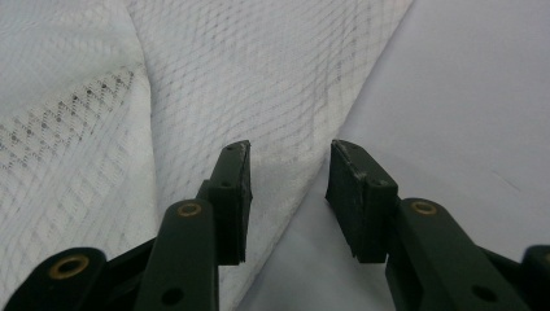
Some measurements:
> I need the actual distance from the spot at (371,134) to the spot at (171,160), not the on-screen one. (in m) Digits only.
0.092
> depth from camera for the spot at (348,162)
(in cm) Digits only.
8.3
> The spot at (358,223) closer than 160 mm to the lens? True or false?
true
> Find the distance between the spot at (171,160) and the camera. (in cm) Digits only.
13.5
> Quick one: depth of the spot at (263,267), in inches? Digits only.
4.3
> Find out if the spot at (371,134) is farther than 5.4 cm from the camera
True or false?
true
